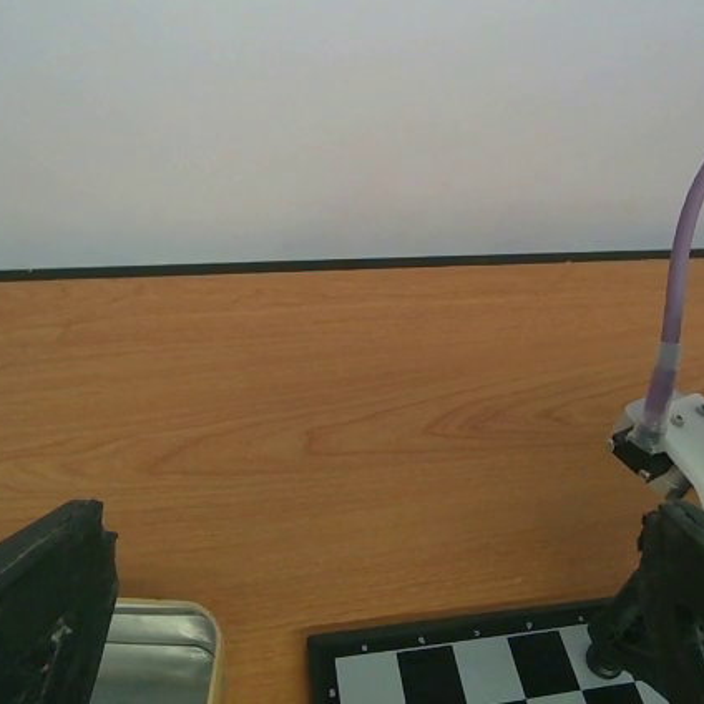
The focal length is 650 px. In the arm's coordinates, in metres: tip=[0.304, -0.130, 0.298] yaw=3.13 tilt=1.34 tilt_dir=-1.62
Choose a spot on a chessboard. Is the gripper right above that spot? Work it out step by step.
Chessboard: pixel (525, 655)
Where the gripper would land: below the picture
Gap right in the picture ≈ 0.117 m
Gap up in the picture ≈ 0.106 m
Picture right, in the arm's axes = (cos(yaw), sin(yaw)) = (cos(3.13), sin(3.13)) = (-1.000, 0.012)
Picture up, in the arm's axes = (-sin(yaw), cos(yaw)) = (-0.012, -1.000)
Move = gap right × picture right + gap up × picture up = 0.117 × (-1.000, 0.012) + 0.106 × (-0.012, -1.000) = (-0.118, -0.105) m
Target = tip + move = (0.304, -0.130) + (-0.118, -0.105) = (0.186, -0.235) m
Length of the move = √((-0.118)² + (-0.105)²) = 0.158 m
Lined up (within 0.02 m)? 0.158 ≥ 0.02, so no
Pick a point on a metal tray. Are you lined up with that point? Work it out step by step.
Metal tray: pixel (163, 653)
Where the gripper would land: below the picture
Gap right in the picture ≈ -0.078 m
Gap up in the picture ≈ 0.101 m
Picture right, in the arm's axes = (cos(yaw), sin(yaw)) = (cos(3.13), sin(3.13)) = (-1.000, 0.012)
Picture up, in the arm's axes = (-sin(yaw), cos(yaw)) = (-0.012, -1.000)
Move = gap right × picture right + gap up × picture up = -0.078 × (-1.000, 0.012) + 0.101 × (-0.012, -1.000) = (0.077, -0.102) m
Target = tip + move = (0.304, -0.130) + (0.077, -0.102) = (0.381, -0.232) m
Length of the move = √(0.077² + (-0.102)²) = 0.128 m
Lined up (within 0.02 m)? 0.128 ≥ 0.02, so no
